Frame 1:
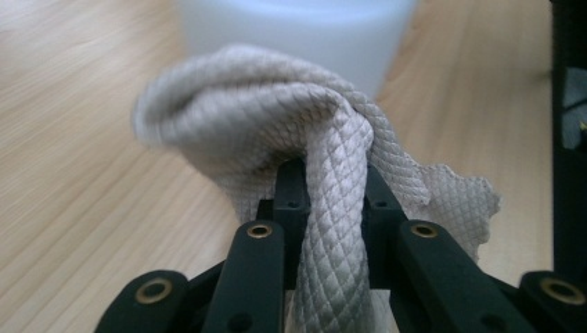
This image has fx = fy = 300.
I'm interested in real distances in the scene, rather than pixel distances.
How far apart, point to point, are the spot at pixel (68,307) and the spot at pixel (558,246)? 28.5 centimetres
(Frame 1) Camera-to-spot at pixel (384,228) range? 7.3 centimetres
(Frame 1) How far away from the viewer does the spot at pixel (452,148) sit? 21.5 centimetres
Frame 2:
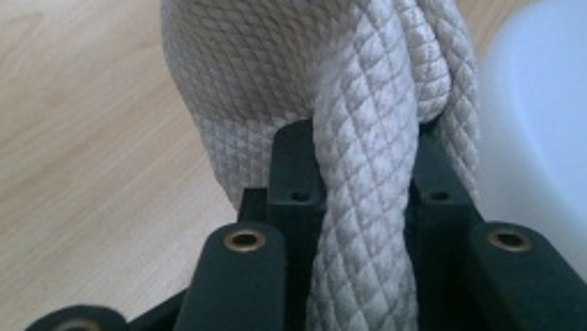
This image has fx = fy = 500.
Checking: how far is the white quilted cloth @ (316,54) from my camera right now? 9.1 centimetres
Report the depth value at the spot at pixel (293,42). 9.3 centimetres
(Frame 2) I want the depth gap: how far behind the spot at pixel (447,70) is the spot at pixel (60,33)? 14.0 centimetres
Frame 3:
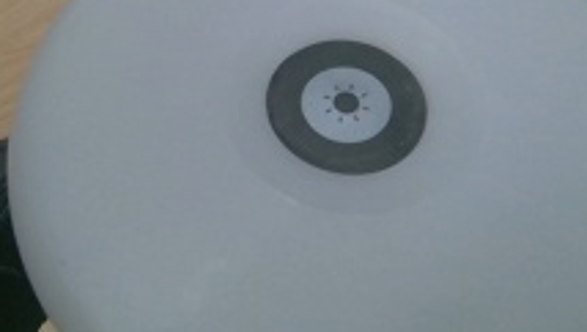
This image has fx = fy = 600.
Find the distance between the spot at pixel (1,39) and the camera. 21.7 centimetres
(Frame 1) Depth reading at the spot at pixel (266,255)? 6.2 centimetres
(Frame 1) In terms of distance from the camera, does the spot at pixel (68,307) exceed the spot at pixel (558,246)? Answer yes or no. no
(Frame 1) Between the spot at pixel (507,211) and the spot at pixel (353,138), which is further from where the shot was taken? the spot at pixel (507,211)
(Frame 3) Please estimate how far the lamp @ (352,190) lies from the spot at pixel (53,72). 3.7 centimetres
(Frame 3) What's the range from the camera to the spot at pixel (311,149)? 6.3 centimetres
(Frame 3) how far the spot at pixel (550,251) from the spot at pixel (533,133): 1.3 centimetres
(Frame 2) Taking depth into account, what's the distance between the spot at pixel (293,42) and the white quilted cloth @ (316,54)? 0.5 centimetres
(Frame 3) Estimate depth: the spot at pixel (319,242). 6.0 centimetres
